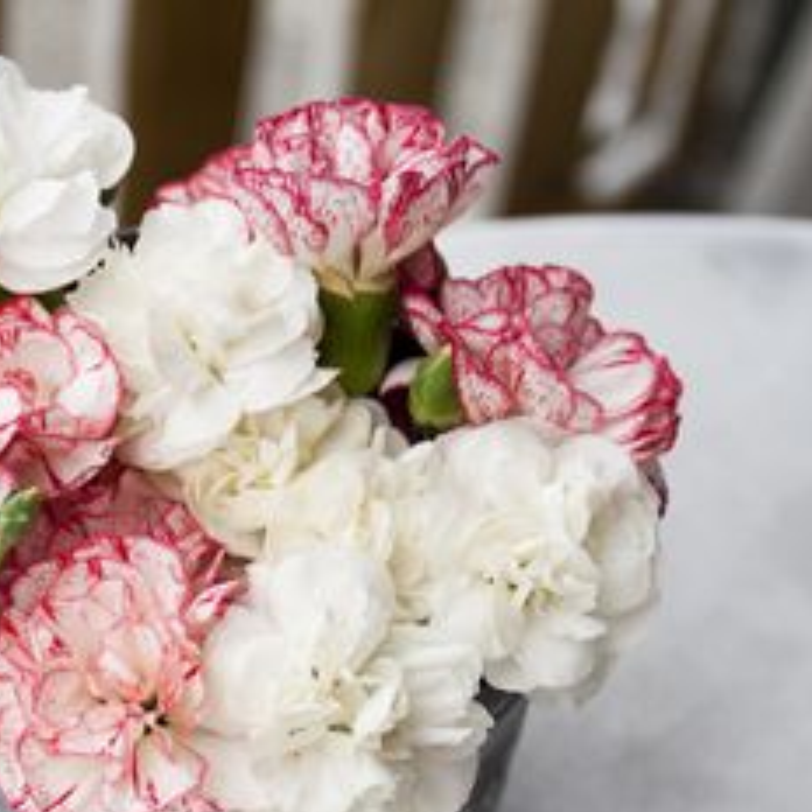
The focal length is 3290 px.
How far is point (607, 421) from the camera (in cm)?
63.7
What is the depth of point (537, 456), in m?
0.627
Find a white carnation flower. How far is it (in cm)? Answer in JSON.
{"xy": [334, 715], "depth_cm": 60.3}
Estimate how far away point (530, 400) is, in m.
0.629
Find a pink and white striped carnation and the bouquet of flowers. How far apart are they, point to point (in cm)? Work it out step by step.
Pink and white striped carnation: pixel (344, 187), depth ≈ 62.9 cm
Bouquet of flowers: pixel (211, 470), depth ≈ 63.0 cm
Difference in the image plane ≈ 6.0 cm
Depth difference = 63.0 - 62.9 = 0.1 cm
Distance = √(difference in the image plane² + depth difference²) = √(6.0² + 0.1²) = 6.0 cm
